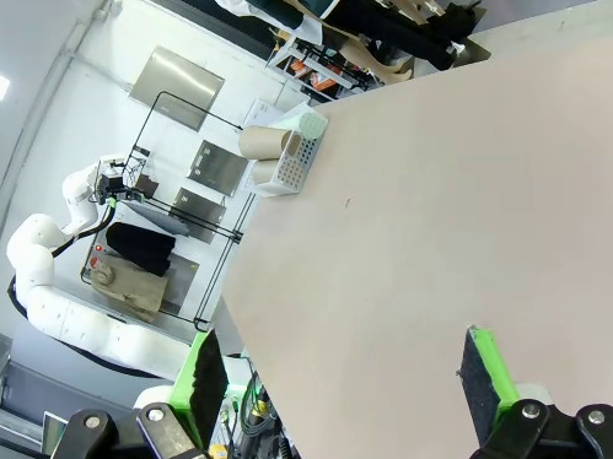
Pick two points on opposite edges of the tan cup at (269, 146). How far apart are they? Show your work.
True size: about 7.1 cm
Endpoints: (269, 128), (269, 158)
Size in the image = 158 - 128 = 30 px
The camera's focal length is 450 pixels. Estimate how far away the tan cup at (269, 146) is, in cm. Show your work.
Depth = focal length * true size / size in the image = 450 * 7.1 / 30 = 106.5 cm
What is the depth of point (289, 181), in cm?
97.8
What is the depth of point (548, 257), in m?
0.36
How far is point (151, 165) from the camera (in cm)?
401.4
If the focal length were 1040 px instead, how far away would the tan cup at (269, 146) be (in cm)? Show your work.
Depth = focal length * true size / size in the image = 1040 * 7.1 / 30 = 246.1 cm
